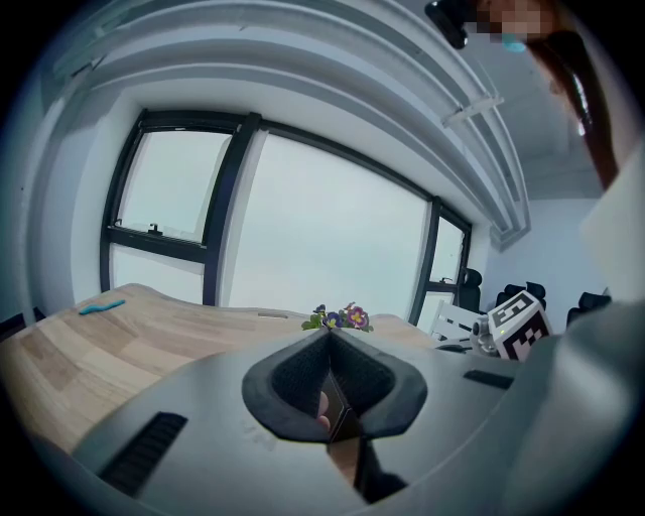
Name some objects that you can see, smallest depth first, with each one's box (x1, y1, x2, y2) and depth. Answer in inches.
1. purple and pink flower: [347, 306, 368, 329], 16.4 in
2. white chair: [429, 300, 479, 340], 33.4 in

